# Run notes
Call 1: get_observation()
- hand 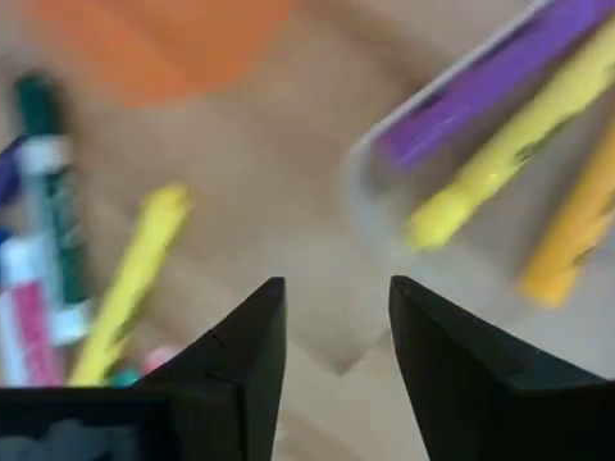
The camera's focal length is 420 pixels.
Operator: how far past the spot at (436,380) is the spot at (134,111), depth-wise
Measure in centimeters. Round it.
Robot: 11
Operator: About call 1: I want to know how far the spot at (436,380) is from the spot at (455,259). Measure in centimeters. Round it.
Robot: 12
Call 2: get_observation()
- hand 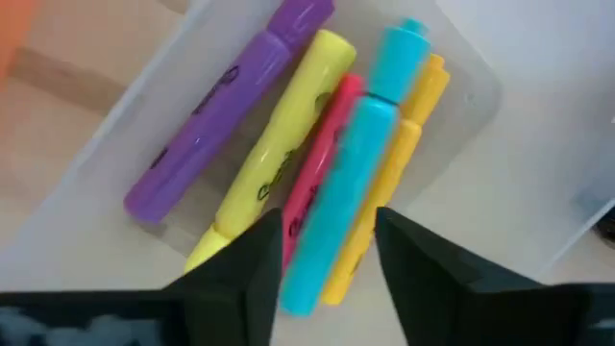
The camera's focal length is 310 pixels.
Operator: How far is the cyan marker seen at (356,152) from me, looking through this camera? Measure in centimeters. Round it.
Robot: 12
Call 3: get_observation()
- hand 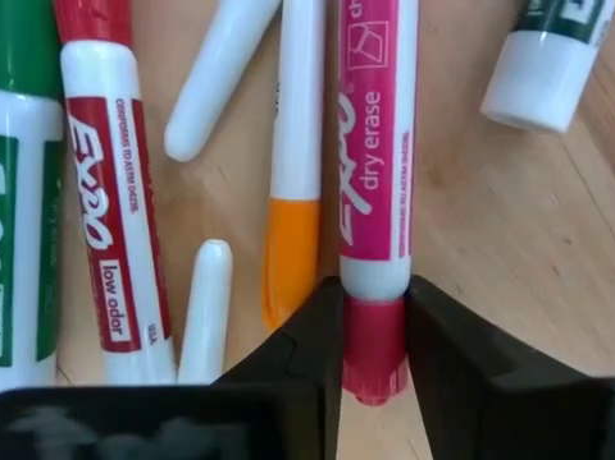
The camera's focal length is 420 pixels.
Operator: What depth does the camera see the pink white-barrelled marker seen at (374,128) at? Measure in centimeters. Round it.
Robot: 9
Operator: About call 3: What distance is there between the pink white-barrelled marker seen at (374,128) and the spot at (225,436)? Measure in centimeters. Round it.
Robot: 7
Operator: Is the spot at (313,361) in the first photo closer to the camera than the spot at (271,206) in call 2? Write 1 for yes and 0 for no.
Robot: 0
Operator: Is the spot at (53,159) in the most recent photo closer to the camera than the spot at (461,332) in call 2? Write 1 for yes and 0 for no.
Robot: 0
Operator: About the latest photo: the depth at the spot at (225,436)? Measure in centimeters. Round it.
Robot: 4
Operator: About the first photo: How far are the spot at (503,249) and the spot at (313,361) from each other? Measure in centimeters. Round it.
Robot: 11
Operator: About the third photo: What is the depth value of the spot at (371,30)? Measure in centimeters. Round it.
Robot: 8
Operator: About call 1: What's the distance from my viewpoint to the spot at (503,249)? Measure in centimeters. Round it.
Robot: 19
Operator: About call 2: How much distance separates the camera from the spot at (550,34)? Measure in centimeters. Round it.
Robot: 15
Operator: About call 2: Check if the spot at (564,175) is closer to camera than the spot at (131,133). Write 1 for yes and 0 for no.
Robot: 0
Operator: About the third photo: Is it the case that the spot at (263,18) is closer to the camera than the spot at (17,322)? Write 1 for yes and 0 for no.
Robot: 1
